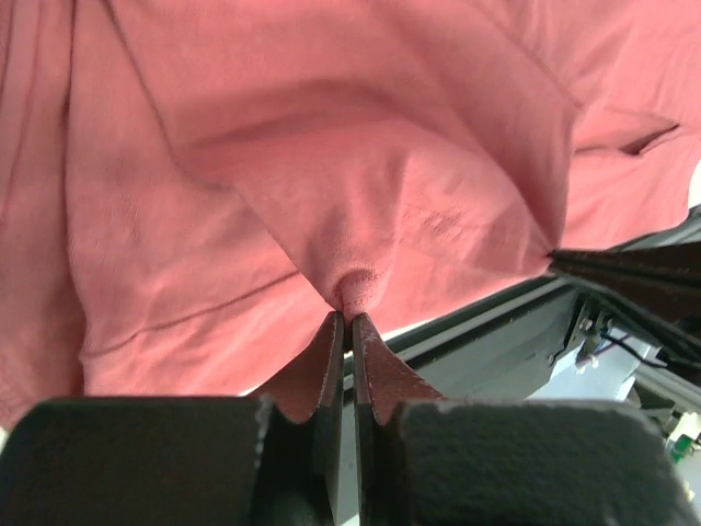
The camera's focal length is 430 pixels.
<question>how far away is point column 140, row 385 from point column 246, row 352
Report lengths in metres.</question>
<answer>0.046</answer>
<question>the depth at point column 214, row 36 (metres)?</question>
<answer>0.134</answer>
<question>Which is closer: point column 518, row 50, point column 62, row 87?</question>
<answer>point column 62, row 87</answer>
<question>Point column 411, row 240 further away than point column 140, row 385? (yes/no)</question>
<answer>yes</answer>
<question>Give me the depth of point column 246, row 352. Report lengths in metres.</question>
<answer>0.199</answer>
<question>Is it more than 0.46 m from the camera to point column 532, row 77? (yes/no)</question>
<answer>no</answer>
<question>What's the as-the-crow-flies distance from point column 518, row 50 to point column 214, row 36 (metres)?</question>
<answer>0.162</answer>
<question>If I drew a straight line from point column 532, row 77 to point column 62, row 87, how long would it be (metres)?</question>
<answer>0.217</answer>
